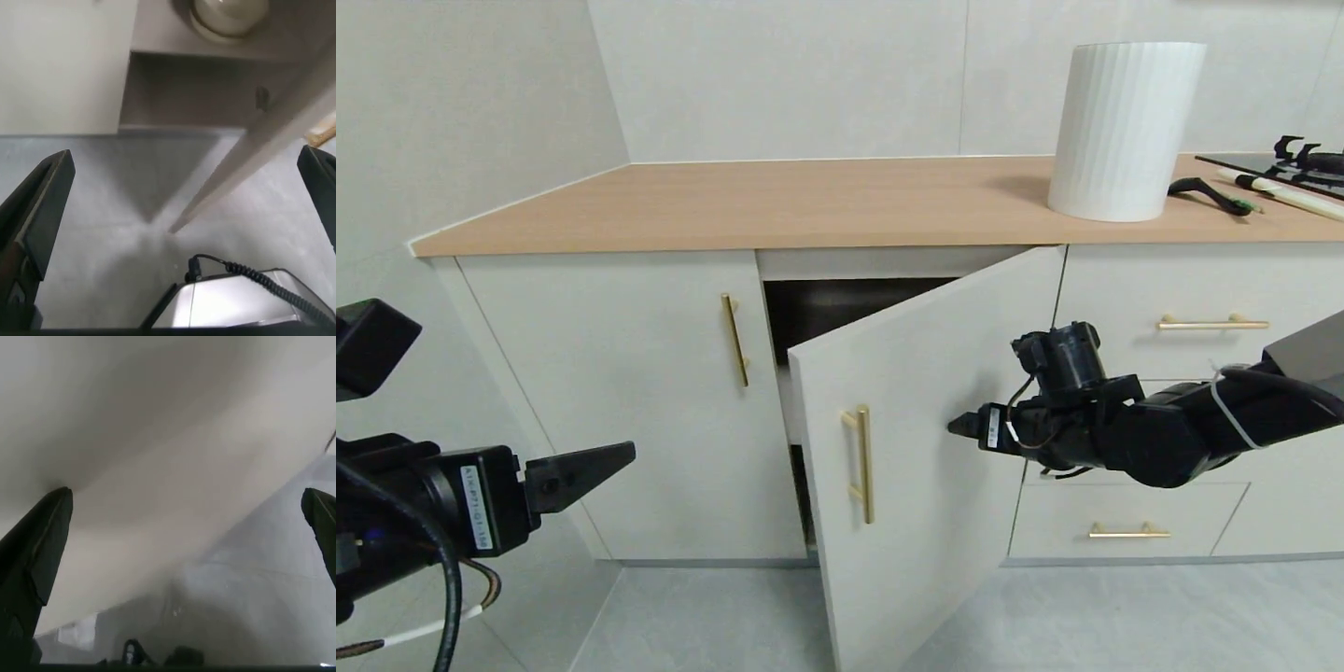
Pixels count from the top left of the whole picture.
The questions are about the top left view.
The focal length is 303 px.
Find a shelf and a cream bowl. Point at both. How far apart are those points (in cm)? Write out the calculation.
Shelf: pixel (175, 34), depth ≈ 57.9 cm
Cream bowl: pixel (230, 14), depth ≈ 54.8 cm
Difference in the image plane ≈ 10.1 cm
Depth difference = 57.9 - 54.8 = 3.1 cm
Distance = sqrt(difference in the image plane^2 + depth difference^2) = sqrt(10.1^2 + 3.1^2) = 10.6 cm
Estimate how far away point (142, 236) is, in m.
0.829
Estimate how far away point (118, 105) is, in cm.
69.2
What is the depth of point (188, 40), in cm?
57.9
